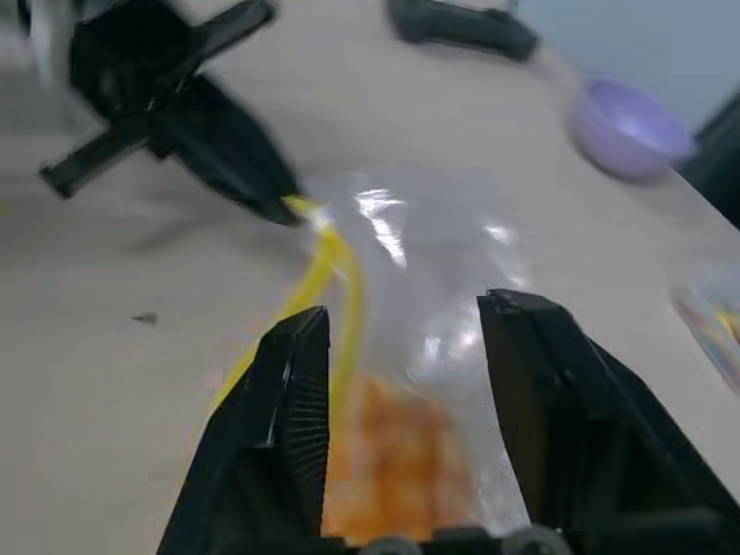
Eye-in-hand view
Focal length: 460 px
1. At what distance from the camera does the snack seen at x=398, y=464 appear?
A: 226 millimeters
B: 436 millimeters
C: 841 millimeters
A
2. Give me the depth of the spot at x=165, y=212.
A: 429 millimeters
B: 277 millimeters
B
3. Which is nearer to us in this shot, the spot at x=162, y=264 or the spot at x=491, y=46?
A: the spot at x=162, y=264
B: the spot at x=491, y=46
A
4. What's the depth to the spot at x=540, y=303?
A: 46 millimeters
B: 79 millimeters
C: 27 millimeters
B
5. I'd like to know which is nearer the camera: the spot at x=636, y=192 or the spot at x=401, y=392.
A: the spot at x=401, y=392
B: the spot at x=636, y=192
A
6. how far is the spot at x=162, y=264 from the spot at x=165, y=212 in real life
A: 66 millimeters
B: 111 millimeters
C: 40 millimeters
C
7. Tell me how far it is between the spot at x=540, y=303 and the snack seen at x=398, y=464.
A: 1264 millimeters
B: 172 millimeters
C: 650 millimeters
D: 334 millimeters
B
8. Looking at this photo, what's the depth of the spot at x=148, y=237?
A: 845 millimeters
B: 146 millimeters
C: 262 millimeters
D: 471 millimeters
C
